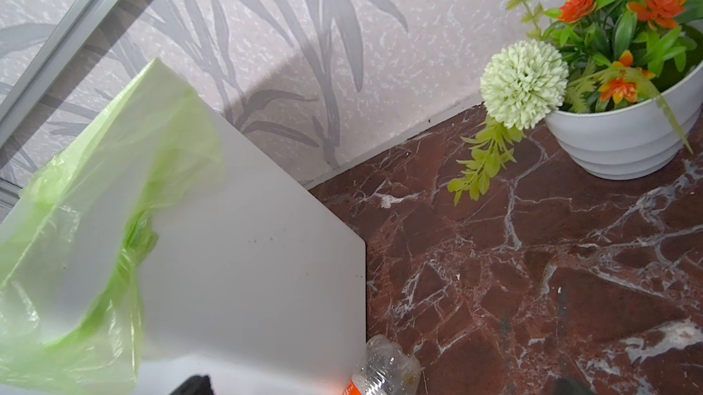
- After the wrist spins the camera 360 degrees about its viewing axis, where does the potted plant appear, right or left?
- right
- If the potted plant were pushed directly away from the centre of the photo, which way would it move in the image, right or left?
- right
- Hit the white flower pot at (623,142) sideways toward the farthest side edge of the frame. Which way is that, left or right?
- left
